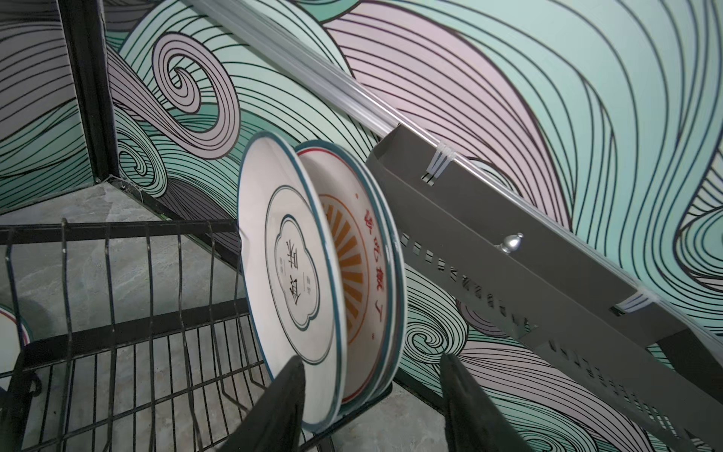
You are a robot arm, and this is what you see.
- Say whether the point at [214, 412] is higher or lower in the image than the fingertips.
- In the image, the point at [214, 412] appears lower than the fingertips.
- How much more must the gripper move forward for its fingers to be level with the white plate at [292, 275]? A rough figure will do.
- 10 centimetres.
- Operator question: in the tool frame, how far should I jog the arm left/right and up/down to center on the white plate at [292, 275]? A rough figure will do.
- Shift 6 centimetres to the left and 3 centimetres down.
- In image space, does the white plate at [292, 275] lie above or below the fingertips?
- In the image, the white plate at [292, 275] is above the fingertips.
